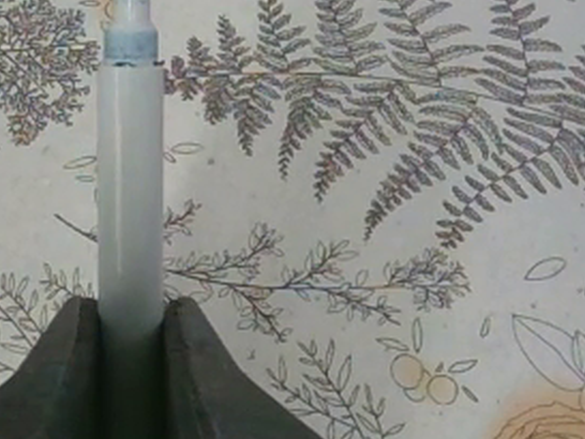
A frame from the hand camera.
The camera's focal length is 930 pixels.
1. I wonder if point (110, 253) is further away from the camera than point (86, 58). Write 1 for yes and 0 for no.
0
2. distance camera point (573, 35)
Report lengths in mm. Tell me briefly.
The camera depth at point (573, 35) is 300 mm.
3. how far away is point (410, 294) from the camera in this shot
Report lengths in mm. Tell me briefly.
The camera depth at point (410, 294) is 274 mm.
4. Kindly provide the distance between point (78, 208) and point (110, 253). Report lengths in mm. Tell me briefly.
Straight-line distance, point (78, 208) to point (110, 253): 154 mm.
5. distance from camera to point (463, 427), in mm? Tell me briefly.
The depth of point (463, 427) is 264 mm.
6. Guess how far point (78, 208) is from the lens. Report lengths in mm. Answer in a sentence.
Relative to the camera, point (78, 208) sits at a depth of 276 mm.
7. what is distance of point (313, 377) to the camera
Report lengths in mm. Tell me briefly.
Point (313, 377) lies at roughly 266 mm from the camera.
